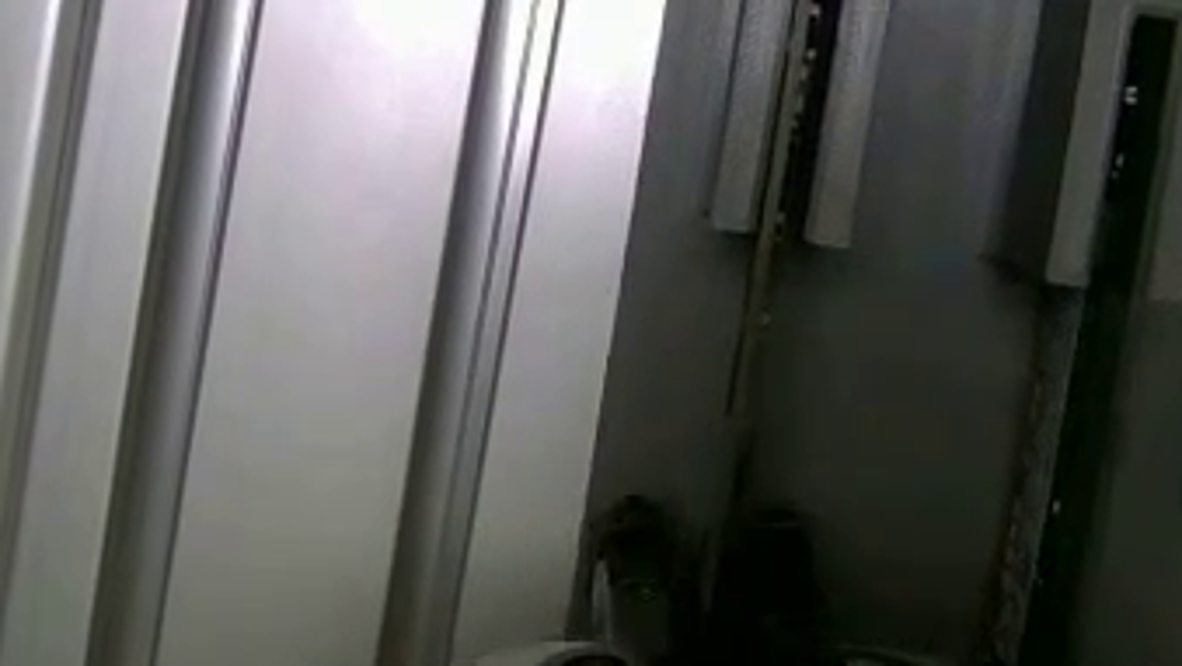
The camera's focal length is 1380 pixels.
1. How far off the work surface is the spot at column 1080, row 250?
About 2.6 centimetres.
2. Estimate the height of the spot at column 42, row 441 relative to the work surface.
About 0.0 centimetres.
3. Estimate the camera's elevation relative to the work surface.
About 17.7 centimetres.
